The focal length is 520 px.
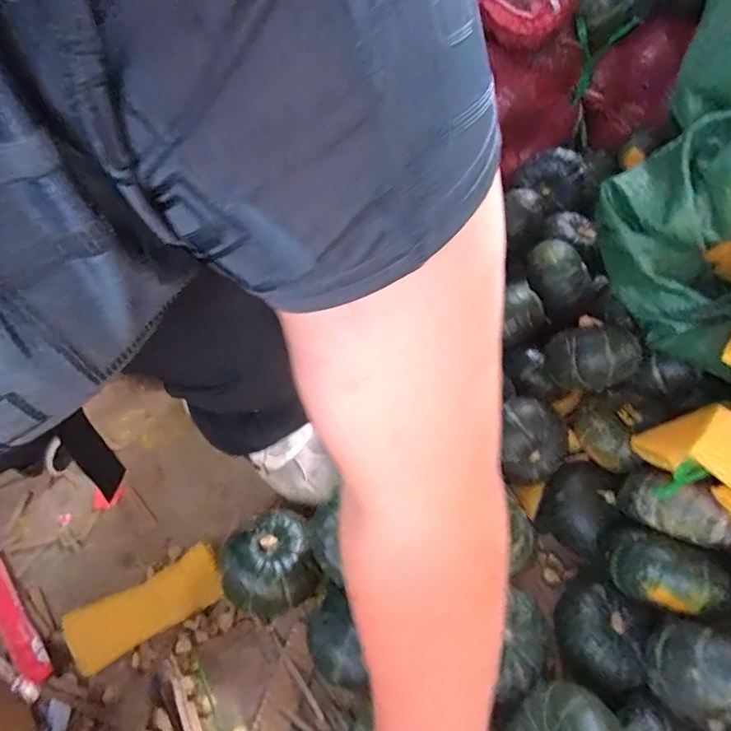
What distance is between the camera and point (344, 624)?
46.0 centimetres

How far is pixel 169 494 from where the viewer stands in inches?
23.48

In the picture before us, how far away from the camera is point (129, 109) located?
123mm

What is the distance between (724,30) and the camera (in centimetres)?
49.9

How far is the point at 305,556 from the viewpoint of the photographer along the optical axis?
0.49m

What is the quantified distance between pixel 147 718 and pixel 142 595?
10.6 centimetres

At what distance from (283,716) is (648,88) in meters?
0.93

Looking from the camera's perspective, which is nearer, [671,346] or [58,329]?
[58,329]

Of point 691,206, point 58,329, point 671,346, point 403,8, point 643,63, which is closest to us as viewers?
point 403,8

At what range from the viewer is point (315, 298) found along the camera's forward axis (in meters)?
0.17

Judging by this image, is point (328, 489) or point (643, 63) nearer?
point (328, 489)

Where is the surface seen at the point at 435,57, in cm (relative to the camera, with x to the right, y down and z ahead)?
(1.9, -8.3, 13.8)

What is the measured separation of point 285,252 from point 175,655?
1.552 feet

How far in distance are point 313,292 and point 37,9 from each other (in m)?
0.09

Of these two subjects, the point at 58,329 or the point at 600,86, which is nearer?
the point at 58,329

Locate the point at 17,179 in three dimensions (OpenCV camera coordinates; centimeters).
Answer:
(-8.5, -4.6, 12.7)

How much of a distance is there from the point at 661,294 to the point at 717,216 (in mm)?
87

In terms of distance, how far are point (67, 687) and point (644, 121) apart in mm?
1003

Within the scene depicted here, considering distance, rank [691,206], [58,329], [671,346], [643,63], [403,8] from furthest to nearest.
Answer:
[643,63]
[671,346]
[691,206]
[58,329]
[403,8]

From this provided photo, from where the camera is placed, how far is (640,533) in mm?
464

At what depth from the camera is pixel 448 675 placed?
24.4 centimetres

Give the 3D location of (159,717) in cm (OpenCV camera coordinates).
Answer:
(-18.1, 30.9, 45.3)

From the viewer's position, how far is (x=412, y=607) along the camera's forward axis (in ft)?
0.79
